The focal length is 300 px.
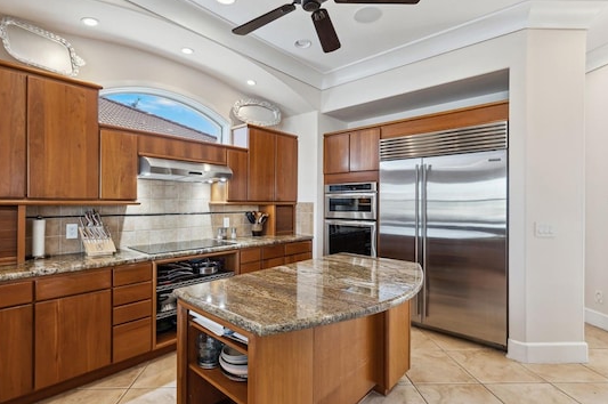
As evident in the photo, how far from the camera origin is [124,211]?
2836mm

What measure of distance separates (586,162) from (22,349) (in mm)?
5459

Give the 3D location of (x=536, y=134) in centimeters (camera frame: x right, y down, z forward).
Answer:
(199, -59, 274)

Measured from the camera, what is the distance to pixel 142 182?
118 inches

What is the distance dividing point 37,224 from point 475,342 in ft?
13.1

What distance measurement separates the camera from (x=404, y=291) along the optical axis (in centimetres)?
158

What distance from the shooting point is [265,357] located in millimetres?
1168

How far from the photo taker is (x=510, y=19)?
2805 mm

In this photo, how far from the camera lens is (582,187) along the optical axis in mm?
2722

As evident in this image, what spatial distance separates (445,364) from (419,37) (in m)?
3.10

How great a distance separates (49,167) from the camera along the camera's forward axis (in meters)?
2.11

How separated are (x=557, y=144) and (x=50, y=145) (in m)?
4.08

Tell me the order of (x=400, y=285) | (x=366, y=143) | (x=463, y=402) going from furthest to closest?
(x=366, y=143), (x=463, y=402), (x=400, y=285)

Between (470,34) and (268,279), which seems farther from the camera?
(470,34)

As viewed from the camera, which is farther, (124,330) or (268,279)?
(124,330)

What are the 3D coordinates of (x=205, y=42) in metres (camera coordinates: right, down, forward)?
(-0.95, -1.53, 2.82)

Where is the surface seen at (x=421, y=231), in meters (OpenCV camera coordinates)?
(1.23, 0.31, 3.30)

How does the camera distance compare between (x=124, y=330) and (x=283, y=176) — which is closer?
(x=124, y=330)

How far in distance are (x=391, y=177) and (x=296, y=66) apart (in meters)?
1.78

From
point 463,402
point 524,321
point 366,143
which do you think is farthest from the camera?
point 366,143

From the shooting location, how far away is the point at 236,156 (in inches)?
141

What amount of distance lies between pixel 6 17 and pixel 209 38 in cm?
150

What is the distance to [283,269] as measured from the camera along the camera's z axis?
2.03m
